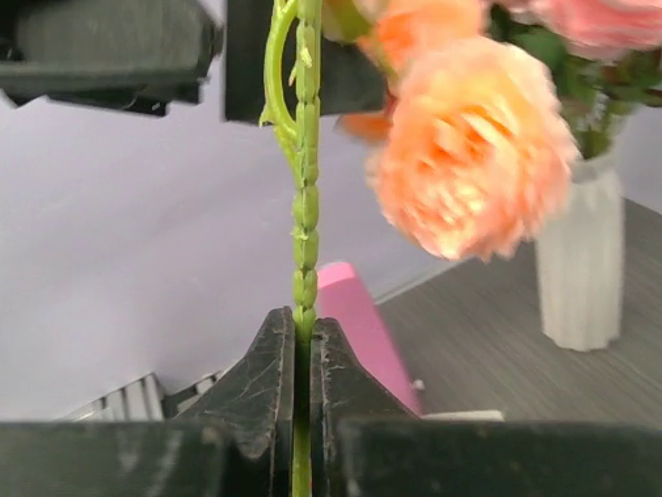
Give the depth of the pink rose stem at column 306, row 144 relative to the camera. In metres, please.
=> Looks like 0.126 m.
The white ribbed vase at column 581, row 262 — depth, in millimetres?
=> It's 568 mm away.
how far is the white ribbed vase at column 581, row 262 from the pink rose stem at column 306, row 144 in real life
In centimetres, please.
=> ~51.1 cm
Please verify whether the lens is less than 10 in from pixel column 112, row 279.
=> no
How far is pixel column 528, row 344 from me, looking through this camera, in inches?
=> Around 26.3 in.
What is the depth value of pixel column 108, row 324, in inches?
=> I'd say 29.2 in.
